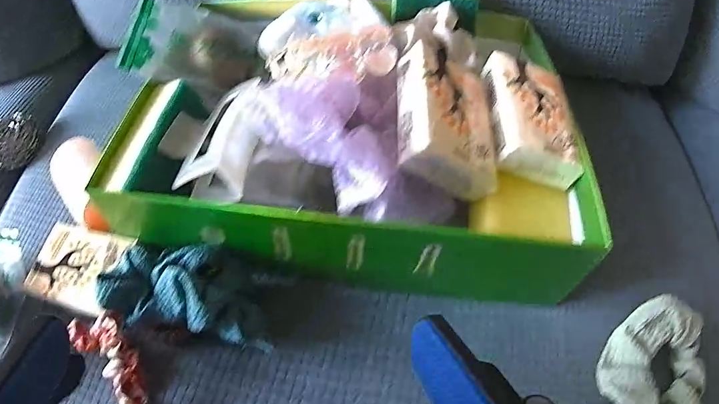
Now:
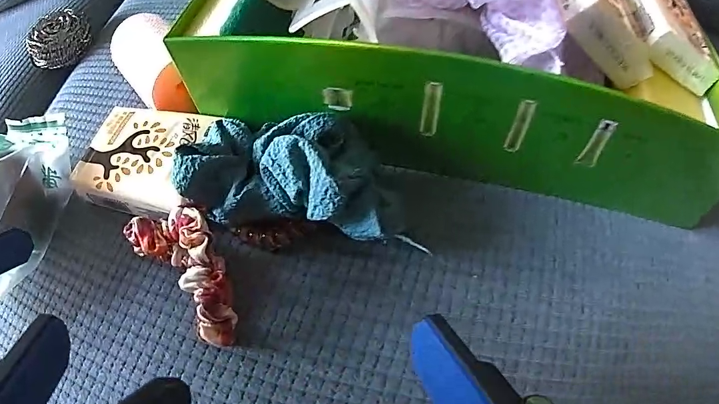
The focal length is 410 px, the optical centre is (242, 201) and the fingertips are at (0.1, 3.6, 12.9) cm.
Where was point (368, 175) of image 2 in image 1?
[231, 296]
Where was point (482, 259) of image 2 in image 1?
[333, 351]
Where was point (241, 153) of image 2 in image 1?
[143, 278]
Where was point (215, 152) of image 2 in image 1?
[124, 278]
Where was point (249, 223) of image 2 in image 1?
[153, 327]
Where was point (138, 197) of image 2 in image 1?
[74, 305]
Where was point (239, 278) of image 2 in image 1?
[150, 365]
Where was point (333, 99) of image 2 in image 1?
[209, 236]
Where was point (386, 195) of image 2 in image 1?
[248, 309]
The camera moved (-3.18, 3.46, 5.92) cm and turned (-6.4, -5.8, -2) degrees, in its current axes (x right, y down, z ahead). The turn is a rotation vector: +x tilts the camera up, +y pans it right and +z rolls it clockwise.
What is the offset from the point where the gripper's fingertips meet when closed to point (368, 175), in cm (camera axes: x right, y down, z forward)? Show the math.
Match in image 1: (231, 296)
Lens distortion: small
Without the rotation = (231, 296) rotated by (6.4, 5.8, 2) degrees = (270, 249)
Disparity in x = 270 − 368 = -98 px
Pixels from centre = 270 − 242 = 28 px
Depth = (focal length × move right − pixels from centre × move ahead) ÷ disparity = (410 × (-3.18) − 28 × 5.92) ÷ (-98) = (-1303.8 − 165.76) ÷ (-98) = -1469.56 ÷ (-98) = 15.0 cm
Right of the camera ≈ 4.8 cm
Down from the camera ≈ -1.0 cm
From the fingertips = (right, down, depth) − fingertips = (4.8, -1.0, 15.0) − (0.1, 3.6, 12.9) = (4.7, -4.6, 2.1) cm
Between the fingers? no
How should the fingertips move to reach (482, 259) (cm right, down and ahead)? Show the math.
Match in image 1: (333, 351)
Lens distortion: too large to triangulate
Estimated depth ≈ 14.5 cm
Right of the camera ≈ 9.7 cm
Down from the camera ≈ 2.4 cm
From the fingertips = (right, down, depth) − fingertips = (9.7, 2.4, 14.5) − (0.1, 3.6, 12.9) = (9.6, -1.2, 1.6) cm
Between the fingers? no
